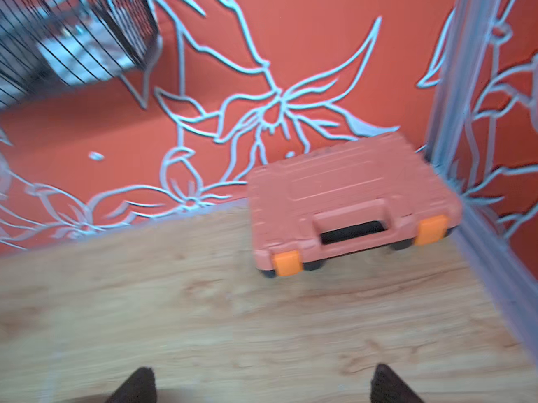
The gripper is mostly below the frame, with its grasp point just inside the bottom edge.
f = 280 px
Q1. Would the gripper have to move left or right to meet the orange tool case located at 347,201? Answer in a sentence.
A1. I'd say right.

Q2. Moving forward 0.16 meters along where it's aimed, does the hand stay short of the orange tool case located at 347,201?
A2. Yes.

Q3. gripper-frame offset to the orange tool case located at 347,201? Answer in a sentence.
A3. Go 0.113 meters right, 0.058 meters down and 0.295 meters forward.

